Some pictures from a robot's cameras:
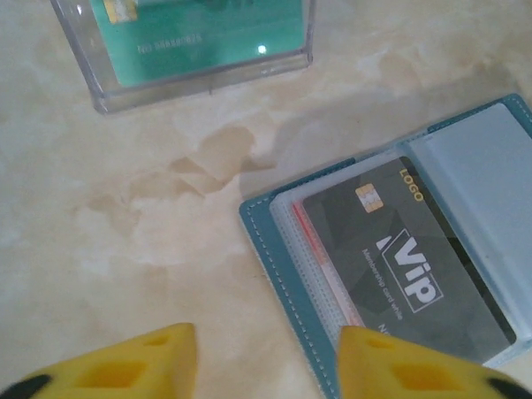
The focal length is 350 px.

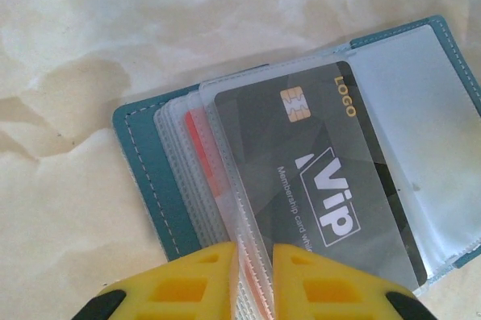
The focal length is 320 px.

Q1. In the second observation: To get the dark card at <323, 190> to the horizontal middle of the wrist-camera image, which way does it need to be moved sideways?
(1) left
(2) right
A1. (1)

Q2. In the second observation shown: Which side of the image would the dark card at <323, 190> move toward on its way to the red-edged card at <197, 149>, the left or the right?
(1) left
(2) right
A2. (1)

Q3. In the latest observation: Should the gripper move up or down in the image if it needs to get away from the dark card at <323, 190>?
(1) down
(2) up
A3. (1)

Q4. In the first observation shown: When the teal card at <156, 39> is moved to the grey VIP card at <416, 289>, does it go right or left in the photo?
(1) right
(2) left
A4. (1)

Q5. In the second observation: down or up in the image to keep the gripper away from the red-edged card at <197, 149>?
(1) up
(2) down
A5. (2)

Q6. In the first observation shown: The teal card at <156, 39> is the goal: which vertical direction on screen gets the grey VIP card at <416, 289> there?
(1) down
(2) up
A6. (2)

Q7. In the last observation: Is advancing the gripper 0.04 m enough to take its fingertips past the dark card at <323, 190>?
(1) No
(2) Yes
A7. (2)

